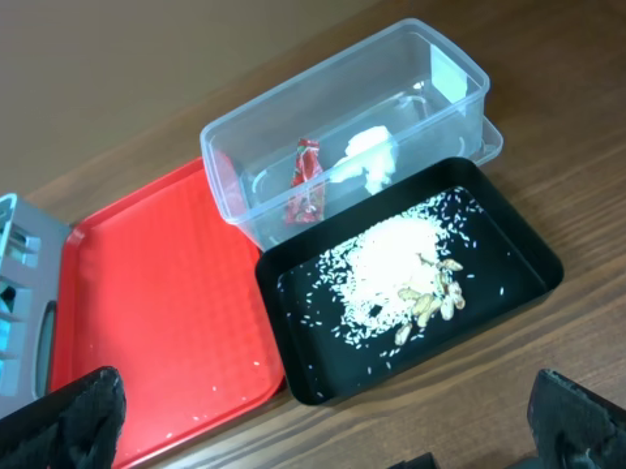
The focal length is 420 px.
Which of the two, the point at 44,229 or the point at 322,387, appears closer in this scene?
the point at 322,387

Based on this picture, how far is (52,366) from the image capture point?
53.5 centimetres

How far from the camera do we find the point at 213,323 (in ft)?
1.639

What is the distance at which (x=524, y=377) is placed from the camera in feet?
1.168

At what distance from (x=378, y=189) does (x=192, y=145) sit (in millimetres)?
376

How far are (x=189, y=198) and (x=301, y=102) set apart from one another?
0.224m

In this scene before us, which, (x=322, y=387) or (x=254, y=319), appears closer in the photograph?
(x=322, y=387)

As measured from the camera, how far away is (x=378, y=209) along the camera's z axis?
483 millimetres

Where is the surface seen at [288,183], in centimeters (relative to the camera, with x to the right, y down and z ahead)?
(-3.2, -7.0, 58.0)

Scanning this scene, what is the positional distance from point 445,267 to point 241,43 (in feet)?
1.817

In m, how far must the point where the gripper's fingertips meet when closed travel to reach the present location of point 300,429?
0.341

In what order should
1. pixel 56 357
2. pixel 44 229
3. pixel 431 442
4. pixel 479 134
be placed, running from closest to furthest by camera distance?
1. pixel 431 442
2. pixel 479 134
3. pixel 56 357
4. pixel 44 229

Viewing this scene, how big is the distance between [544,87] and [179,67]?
0.582 m

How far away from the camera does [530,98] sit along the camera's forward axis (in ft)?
1.695

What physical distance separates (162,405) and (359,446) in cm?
22.4

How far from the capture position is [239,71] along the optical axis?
782 mm

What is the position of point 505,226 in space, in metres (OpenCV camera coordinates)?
(0.196, -0.009, 0.425)

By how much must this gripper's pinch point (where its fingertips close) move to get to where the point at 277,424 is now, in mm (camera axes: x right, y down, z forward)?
(-37, 150, 317)

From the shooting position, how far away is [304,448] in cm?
39.0

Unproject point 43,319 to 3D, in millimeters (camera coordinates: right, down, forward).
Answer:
(-355, 113, 566)

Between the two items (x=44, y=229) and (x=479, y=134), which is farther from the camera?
(x=44, y=229)

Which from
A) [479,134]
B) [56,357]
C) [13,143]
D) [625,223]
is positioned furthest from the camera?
[13,143]

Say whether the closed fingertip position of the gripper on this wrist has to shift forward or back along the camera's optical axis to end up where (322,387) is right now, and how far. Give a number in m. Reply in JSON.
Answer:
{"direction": "forward", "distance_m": 0.319}

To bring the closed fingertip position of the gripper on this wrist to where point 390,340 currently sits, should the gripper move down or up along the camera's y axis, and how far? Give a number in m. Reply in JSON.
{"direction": "down", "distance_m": 0.070}

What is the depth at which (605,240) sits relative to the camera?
1.288 ft

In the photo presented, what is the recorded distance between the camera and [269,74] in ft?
2.469

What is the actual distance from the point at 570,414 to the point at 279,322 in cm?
38.6
